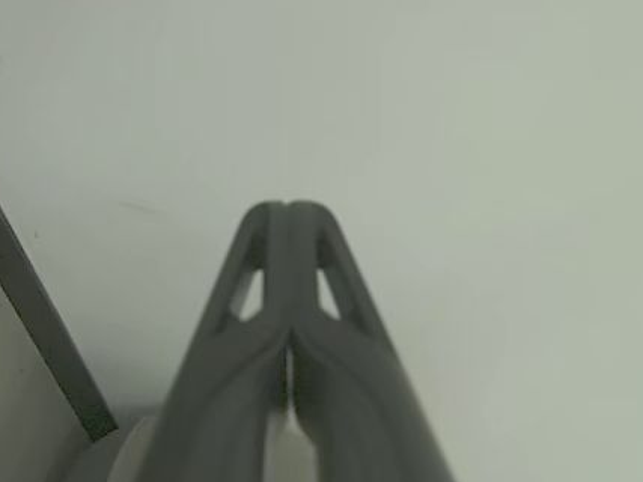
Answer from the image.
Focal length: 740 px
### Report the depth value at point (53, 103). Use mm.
I'd estimate 618 millimetres.

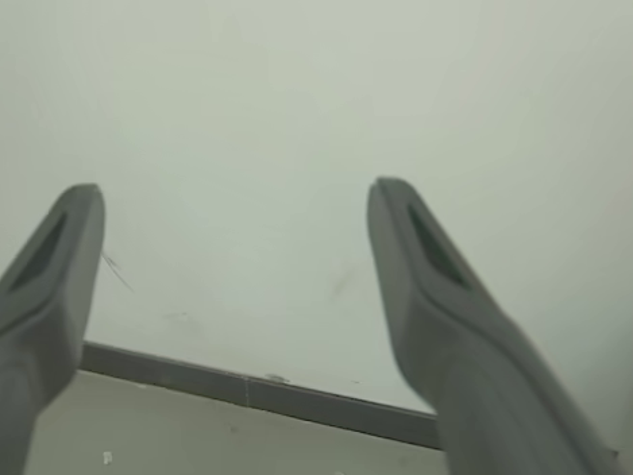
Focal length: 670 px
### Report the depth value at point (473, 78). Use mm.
I'd estimate 531 millimetres.

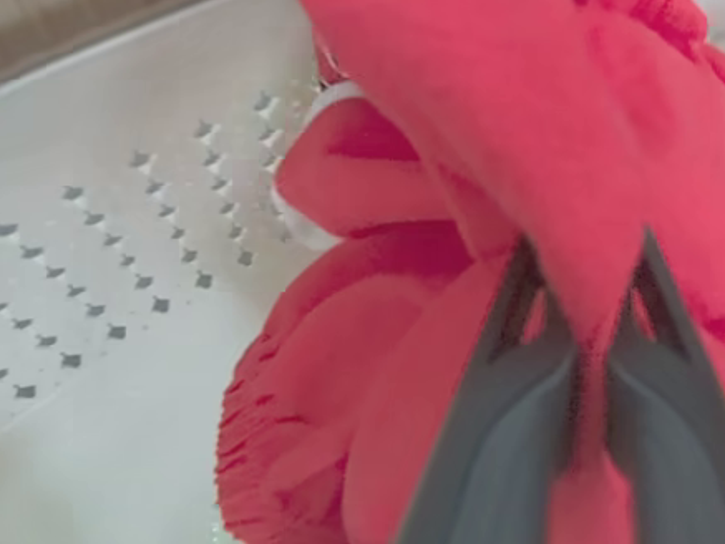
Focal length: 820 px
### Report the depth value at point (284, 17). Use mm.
I'd estimate 152 millimetres.

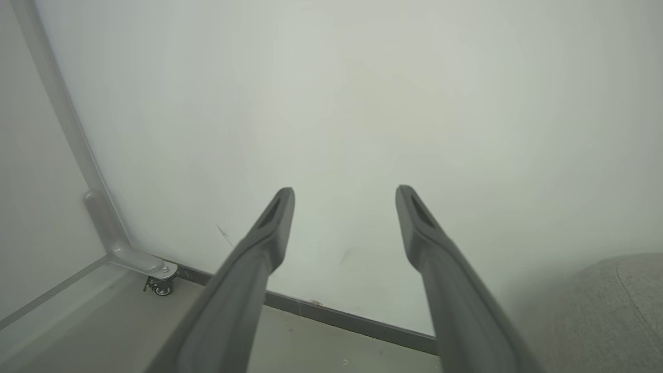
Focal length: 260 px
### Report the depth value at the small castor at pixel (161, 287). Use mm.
I'd estimate 580 millimetres.

